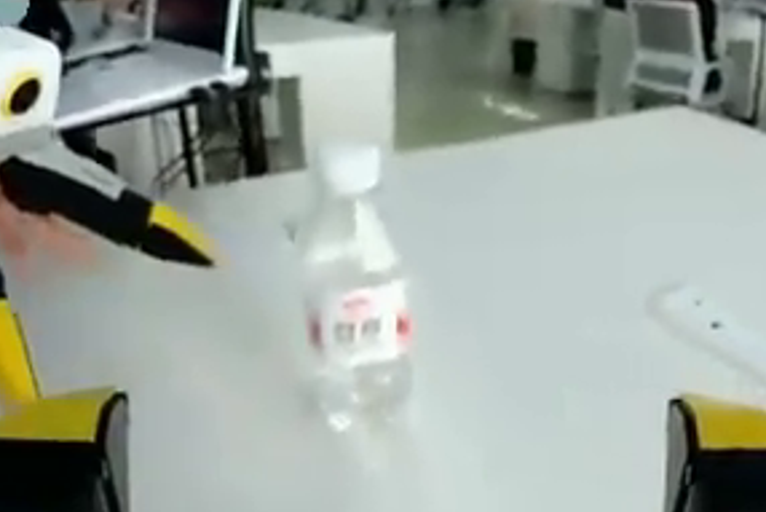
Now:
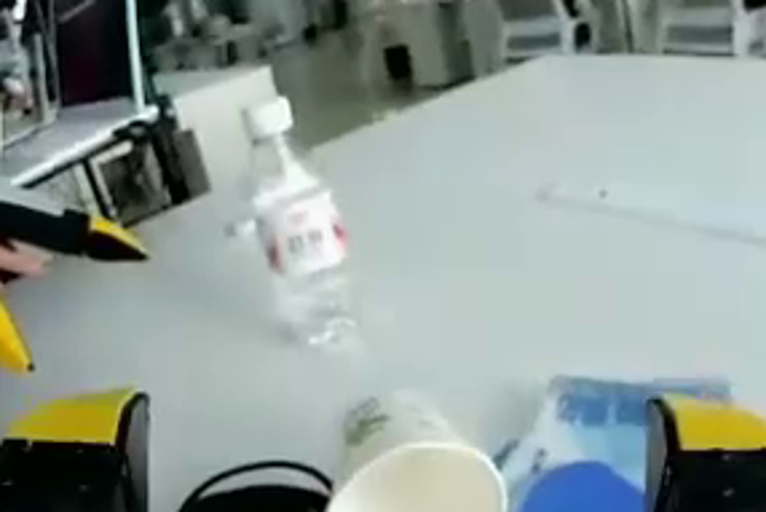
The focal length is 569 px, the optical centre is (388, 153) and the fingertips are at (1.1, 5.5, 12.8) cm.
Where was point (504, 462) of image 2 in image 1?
out of view
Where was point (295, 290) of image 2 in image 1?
[334, 372]
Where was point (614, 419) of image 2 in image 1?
out of view
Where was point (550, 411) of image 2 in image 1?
out of view
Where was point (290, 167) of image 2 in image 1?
[364, 228]
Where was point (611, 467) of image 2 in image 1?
out of view
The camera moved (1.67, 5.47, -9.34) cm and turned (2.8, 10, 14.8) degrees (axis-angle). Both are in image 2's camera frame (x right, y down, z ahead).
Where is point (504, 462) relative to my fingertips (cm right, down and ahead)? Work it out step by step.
In image 1: out of view, so can't triangulate
Estimated depth ≈ 24.5 cm
Right of the camera ≈ 5.7 cm
Down from the camera ≈ 15.1 cm
From the fingertips = (right, down, depth) − fingertips = (5.7, 15.1, 24.5) − (1.1, 5.5, 12.8) = (4.6, 9.6, 11.7) cm
Between the fingers? no
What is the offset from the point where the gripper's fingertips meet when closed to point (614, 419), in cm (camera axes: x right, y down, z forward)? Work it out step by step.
In image 1: out of view, so can't triangulate
Estimated depth ≈ 24.9 cm
Right of the camera ≈ 11.4 cm
Down from the camera ≈ 13.5 cm
From the fingertips = (right, down, depth) − fingertips = (11.4, 13.5, 24.9) − (1.1, 5.5, 12.8) = (10.3, 8.0, 12.1) cm
Between the fingers? no
